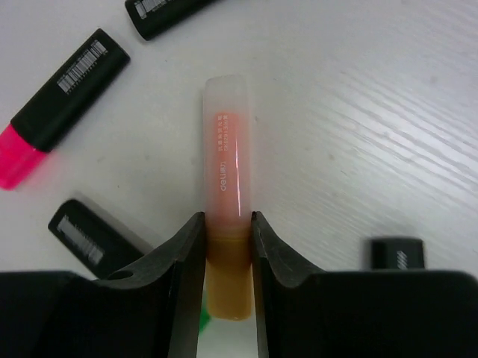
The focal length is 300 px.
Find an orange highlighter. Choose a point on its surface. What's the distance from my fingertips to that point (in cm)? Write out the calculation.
Where the fingertips would meet: pixel (230, 219), depth ~ 14.9 cm
Orange highlighter: pixel (226, 102), depth ~ 14.1 cm
Ahead = object depth - fingertip depth = 14.1 - 14.9 = -0.8 cm
Right of the fingertips ~ -0.1 cm
Down from the fingertips ~ -5.7 cm
Straight-line distance = sqrt(ahead**2 + right**2 + down**2) = sqrt((-0.8)**2 + (-0.1)**2 + (-5.7)**2) = 5.8 cm
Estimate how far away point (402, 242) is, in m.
0.13
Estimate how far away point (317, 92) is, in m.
0.15
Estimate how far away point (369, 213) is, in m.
0.14
